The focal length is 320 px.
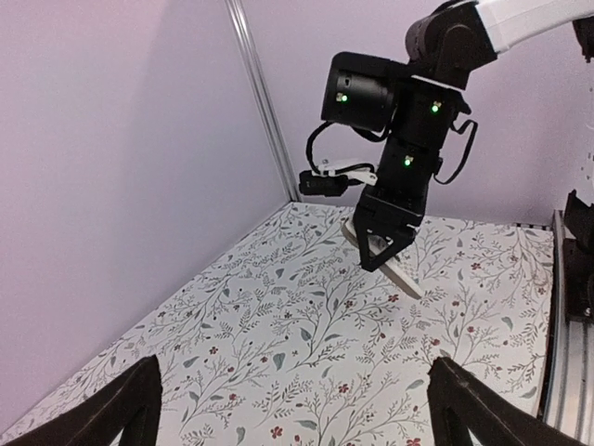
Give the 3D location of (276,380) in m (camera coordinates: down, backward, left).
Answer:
(0.232, -0.415, 0.026)

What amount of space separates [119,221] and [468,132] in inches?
29.55

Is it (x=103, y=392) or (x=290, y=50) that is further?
(x=290, y=50)

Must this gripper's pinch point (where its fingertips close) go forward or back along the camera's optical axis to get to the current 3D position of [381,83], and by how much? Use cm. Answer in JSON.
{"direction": "forward", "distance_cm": 15.7}

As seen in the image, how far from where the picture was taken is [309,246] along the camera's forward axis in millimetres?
706

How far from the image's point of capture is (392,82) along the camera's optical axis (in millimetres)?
251

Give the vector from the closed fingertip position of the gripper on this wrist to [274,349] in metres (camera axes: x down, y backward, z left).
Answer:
(0.154, -0.374, 0.032)

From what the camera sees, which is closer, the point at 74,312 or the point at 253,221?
the point at 74,312

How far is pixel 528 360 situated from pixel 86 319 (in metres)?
0.769

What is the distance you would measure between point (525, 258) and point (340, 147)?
0.523 m

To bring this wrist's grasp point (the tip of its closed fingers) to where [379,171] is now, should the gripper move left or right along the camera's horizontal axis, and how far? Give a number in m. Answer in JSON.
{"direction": "right", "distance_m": 0.085}

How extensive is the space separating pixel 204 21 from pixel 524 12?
728 mm

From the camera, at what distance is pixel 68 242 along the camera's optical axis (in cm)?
50.5

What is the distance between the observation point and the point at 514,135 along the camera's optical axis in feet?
1.704

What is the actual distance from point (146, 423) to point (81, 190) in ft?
1.920

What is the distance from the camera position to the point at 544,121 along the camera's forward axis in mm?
466

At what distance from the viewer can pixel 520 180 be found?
21.84 inches

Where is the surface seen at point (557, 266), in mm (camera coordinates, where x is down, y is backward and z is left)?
(82, -413, -454)

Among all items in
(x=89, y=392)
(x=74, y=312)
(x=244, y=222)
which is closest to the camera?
(x=89, y=392)

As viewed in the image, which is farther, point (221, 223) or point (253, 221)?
point (253, 221)

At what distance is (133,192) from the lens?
0.606 meters

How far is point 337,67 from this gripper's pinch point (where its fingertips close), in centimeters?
24.1

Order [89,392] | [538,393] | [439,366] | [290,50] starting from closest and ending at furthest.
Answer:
[439,366] < [538,393] < [89,392] < [290,50]

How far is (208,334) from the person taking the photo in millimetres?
535

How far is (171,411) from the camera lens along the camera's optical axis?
15.61 inches

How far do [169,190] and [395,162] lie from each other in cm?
54.0

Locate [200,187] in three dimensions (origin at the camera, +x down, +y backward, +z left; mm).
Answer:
(-75, -735, 226)
